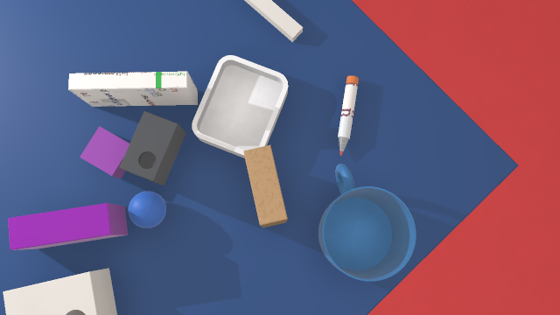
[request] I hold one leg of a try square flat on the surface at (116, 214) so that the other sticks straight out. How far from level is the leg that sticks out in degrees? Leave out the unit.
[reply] 0
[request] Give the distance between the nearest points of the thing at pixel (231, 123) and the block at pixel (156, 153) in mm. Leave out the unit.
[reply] 11
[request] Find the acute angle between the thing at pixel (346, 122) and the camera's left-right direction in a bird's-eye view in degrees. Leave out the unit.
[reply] 80
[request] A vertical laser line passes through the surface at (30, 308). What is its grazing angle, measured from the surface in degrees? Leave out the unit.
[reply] 90
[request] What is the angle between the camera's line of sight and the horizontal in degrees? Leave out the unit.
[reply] 81
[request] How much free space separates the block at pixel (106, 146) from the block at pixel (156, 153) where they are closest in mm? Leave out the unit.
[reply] 5
